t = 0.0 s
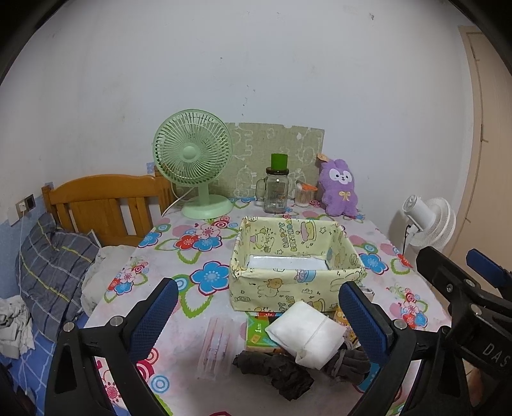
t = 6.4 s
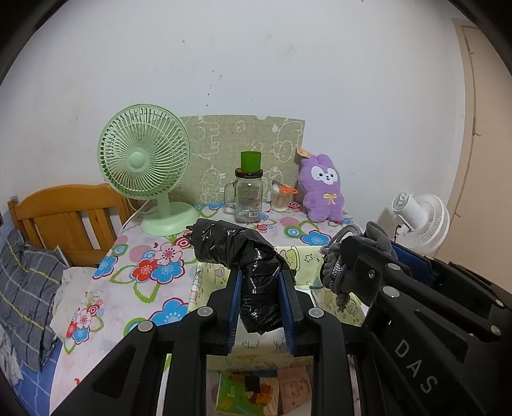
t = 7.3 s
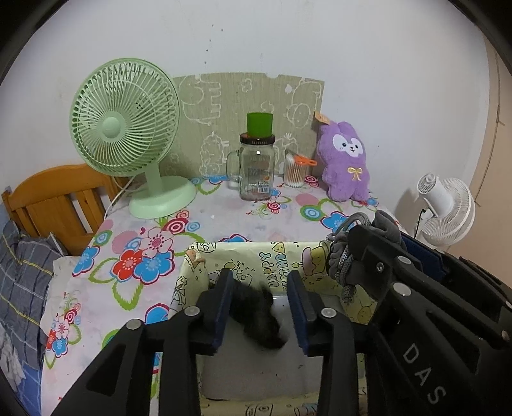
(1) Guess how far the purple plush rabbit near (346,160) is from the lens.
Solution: The purple plush rabbit near (346,160) sits about 417 mm away.
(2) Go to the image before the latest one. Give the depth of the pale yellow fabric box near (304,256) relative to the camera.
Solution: Depth: 295 mm.
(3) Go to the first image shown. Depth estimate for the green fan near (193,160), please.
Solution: It's about 460 mm away.
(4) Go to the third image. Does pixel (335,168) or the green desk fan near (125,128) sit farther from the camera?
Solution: That's pixel (335,168).
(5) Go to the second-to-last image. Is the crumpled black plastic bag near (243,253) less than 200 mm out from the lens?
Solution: yes
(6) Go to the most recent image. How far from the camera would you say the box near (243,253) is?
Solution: Maybe 189 mm.
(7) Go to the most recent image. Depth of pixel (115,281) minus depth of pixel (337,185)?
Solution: Approximately -186 mm.
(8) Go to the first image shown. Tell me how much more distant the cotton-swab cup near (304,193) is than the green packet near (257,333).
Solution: Estimated 427 mm.
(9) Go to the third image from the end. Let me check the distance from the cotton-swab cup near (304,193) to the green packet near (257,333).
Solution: It's about 520 mm.
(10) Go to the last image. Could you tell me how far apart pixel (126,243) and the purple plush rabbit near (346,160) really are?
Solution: They're about 506 mm apart.
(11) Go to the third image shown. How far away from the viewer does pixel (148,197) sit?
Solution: The depth is 400 mm.
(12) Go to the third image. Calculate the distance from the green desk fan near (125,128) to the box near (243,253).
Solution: The distance is about 255 mm.
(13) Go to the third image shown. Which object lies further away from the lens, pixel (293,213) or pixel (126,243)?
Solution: Pixel (293,213).
